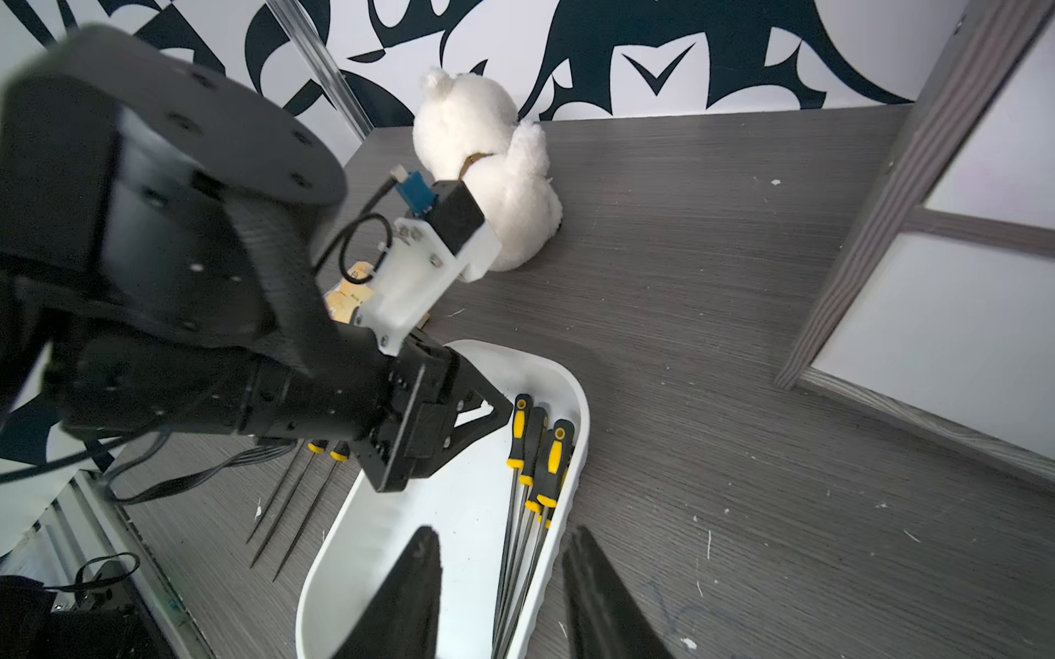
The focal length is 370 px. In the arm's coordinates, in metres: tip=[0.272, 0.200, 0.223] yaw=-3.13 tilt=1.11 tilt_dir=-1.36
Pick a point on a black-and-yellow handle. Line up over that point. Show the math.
Black-and-yellow handle: at (518, 433)
Where the gripper would land: (620, 586)
Error right in the picture ≈ -0.066 m
Error up in the picture ≈ 0.101 m
Picture right, in the arm's axes = (cos(yaw), sin(yaw)) = (cos(-3.13), sin(-3.13)) = (-1.000, -0.012)
Picture up, in the arm's axes = (-sin(yaw), cos(yaw)) = (0.012, -1.000)
Move = error right × picture right + error up × picture up = -0.066 × (-1.000, -0.012) + 0.101 × (0.012, -1.000) = (0.067, -0.100) m
Goal = tip + move = (0.272, 0.200) + (0.067, -0.100) = (0.339, 0.100) m
Length of the move = √(0.067² + (-0.100)²) = 0.120 m
Lined up before moving (within 0.02 m)? 0.120 ≥ 0.02, so no
